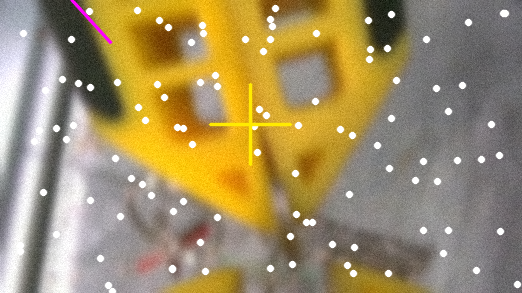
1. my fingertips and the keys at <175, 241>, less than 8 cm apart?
Nope
